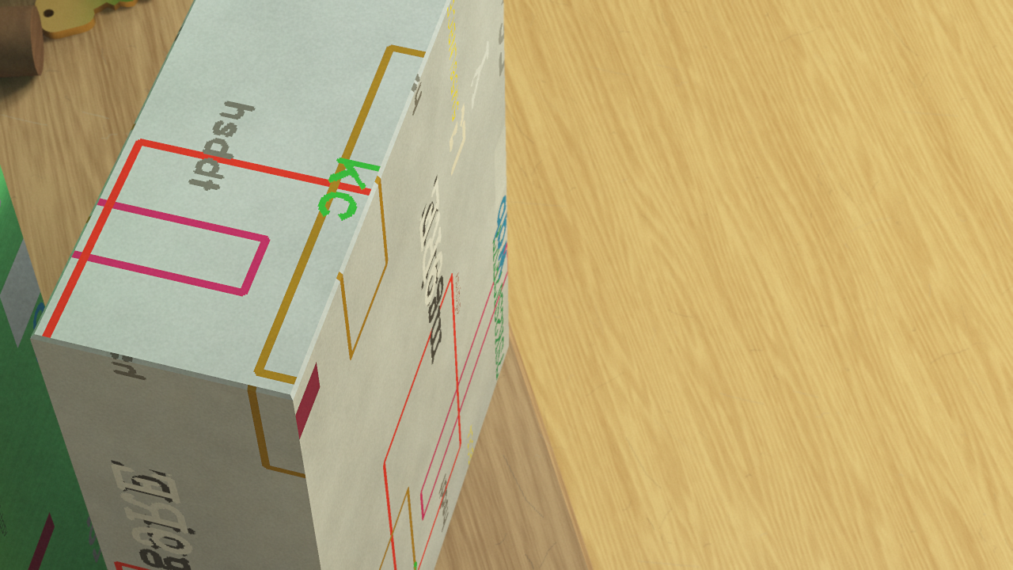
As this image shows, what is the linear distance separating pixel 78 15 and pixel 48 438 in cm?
26.2

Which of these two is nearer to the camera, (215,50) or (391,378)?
(215,50)

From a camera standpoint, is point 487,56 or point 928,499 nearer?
point 487,56

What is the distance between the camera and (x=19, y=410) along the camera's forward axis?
21.75 inches

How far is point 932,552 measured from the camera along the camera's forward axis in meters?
1.355

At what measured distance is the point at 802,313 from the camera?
145.8 cm

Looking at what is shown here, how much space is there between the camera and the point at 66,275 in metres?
0.475

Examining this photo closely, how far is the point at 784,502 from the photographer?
137.6cm

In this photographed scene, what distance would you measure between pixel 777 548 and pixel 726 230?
24.3 cm

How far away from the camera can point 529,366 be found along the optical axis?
143.6 centimetres

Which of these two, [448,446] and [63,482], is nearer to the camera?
[63,482]

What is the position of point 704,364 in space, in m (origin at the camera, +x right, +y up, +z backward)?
(0.129, -0.052, -1.435)

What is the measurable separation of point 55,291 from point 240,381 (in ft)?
0.155

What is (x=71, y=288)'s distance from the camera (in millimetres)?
473

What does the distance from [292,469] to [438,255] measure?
0.348ft

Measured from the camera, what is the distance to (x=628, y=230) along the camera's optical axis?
1498 mm

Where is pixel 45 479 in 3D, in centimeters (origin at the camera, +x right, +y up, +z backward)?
(-12.1, -5.1, -58.2)
